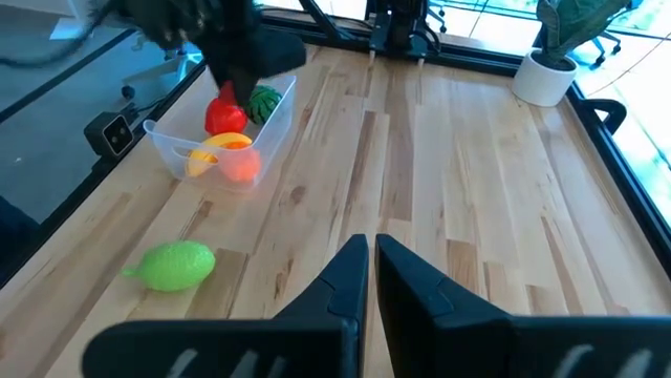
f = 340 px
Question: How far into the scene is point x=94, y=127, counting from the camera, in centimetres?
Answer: It's 43.0 cm away.

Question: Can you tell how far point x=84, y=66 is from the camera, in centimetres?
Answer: Maybe 231.7 cm.

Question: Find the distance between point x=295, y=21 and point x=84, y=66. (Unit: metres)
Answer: Roughly 2.262 m in a straight line.

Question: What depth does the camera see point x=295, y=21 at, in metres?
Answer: 0.828 m.

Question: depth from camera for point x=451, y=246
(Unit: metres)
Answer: 0.438 m.

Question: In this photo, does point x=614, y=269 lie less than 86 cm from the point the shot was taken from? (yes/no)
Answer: yes

